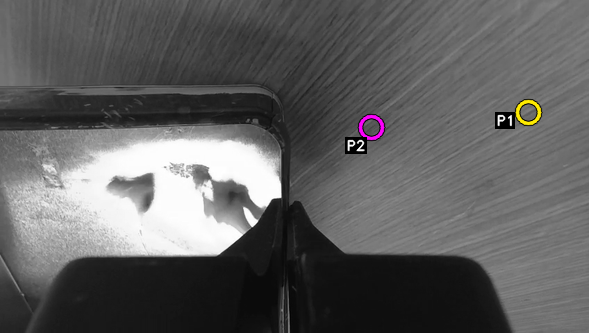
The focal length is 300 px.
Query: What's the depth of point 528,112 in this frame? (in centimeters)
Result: About 11.6 cm
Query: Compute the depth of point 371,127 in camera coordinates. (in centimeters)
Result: About 14.2 cm
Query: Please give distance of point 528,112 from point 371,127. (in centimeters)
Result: About 6.1 cm
